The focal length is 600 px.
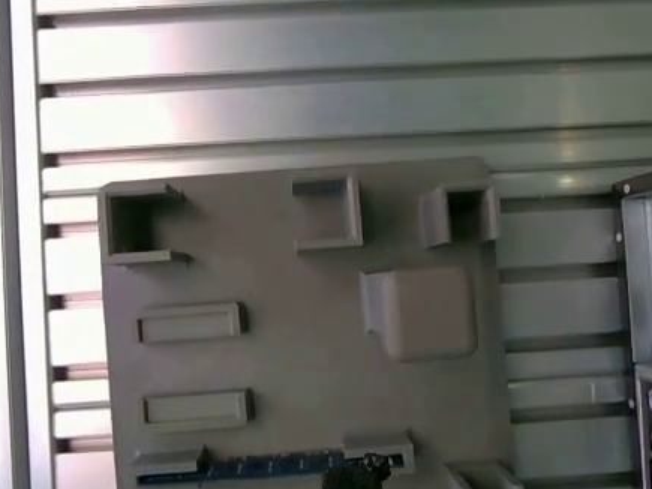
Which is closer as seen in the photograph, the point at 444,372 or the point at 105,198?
the point at 105,198

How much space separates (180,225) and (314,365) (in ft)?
0.346

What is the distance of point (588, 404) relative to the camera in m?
0.338

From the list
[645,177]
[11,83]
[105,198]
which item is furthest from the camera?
[11,83]

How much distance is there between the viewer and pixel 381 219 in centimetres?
32.9

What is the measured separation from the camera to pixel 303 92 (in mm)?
337

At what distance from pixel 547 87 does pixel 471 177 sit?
0.232 feet

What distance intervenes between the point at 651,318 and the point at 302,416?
19.9 centimetres

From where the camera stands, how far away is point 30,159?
0.329 m

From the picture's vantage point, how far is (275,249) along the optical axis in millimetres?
325

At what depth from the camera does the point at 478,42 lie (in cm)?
34.3

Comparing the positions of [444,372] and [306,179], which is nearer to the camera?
[306,179]

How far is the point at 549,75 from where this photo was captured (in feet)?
1.128

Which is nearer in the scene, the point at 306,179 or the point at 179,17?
the point at 306,179

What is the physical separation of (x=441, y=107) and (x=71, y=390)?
26.1 centimetres

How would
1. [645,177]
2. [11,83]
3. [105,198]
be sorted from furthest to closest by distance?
[11,83] → [645,177] → [105,198]

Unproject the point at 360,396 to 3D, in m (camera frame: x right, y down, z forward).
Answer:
(0.019, 0.083, 0.323)

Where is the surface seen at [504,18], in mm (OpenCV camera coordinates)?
(102, -129, 345)

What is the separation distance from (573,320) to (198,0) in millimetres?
280

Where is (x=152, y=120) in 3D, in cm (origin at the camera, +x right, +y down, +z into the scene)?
(-9.8, -6.9, 33.3)

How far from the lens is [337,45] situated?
340 mm

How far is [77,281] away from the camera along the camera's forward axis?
0.327 meters

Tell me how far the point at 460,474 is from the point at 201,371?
0.493 feet
